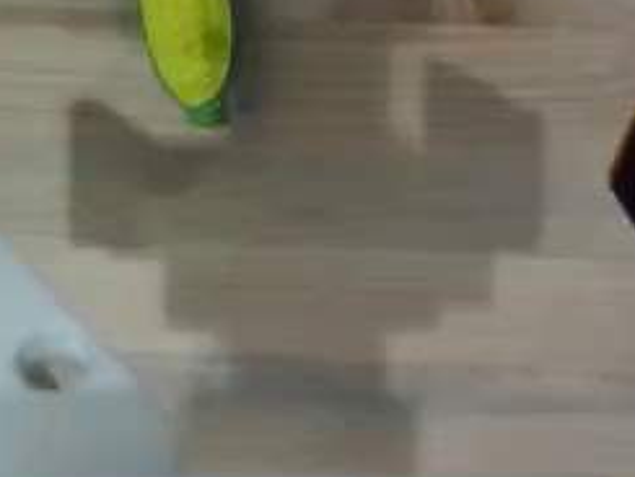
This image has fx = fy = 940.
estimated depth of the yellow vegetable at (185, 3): 12.8 in
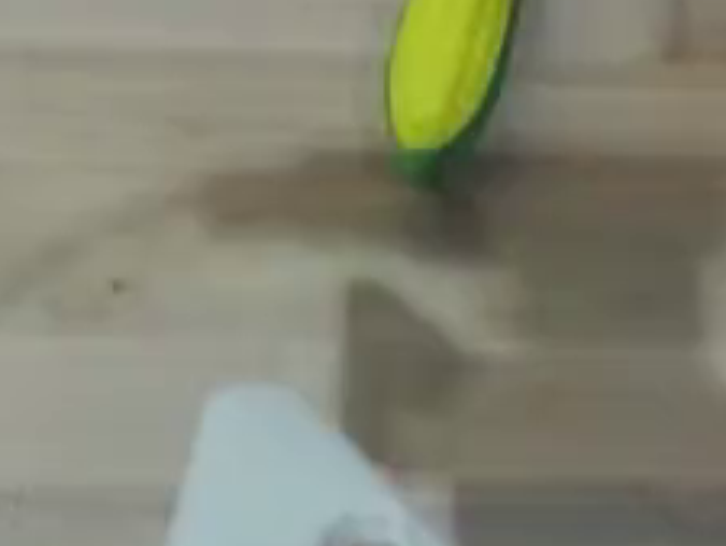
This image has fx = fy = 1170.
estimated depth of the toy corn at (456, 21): 13.7 in
